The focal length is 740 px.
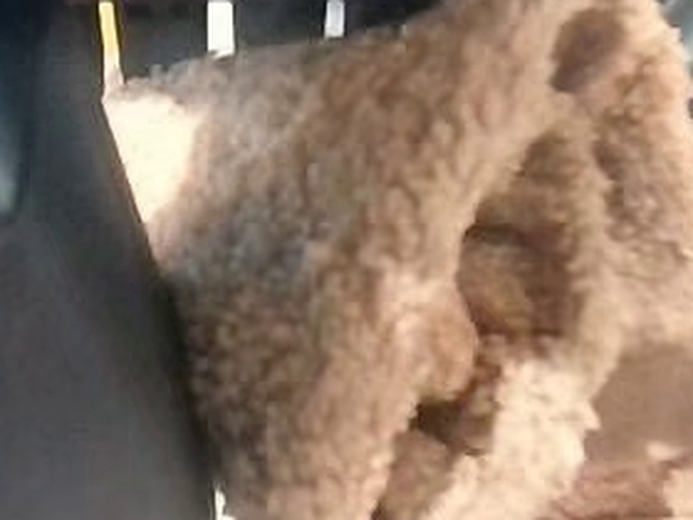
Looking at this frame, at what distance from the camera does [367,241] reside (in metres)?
0.065

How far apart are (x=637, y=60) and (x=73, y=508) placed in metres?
0.066

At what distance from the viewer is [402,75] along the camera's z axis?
6.7cm

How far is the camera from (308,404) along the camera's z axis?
6.6cm

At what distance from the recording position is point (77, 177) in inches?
2.37

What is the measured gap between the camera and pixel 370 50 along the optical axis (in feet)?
0.224

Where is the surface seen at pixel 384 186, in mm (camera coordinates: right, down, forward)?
(3, -6, 66)

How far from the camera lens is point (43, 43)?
0.185ft

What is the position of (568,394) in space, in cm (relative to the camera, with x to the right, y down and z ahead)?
(2.0, 1.2, 7.8)

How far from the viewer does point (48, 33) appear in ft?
0.187

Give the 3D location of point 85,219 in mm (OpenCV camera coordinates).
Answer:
(-22, -4, 61)

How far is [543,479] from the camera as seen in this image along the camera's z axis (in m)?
0.076

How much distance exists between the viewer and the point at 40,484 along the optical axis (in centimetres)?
6.4
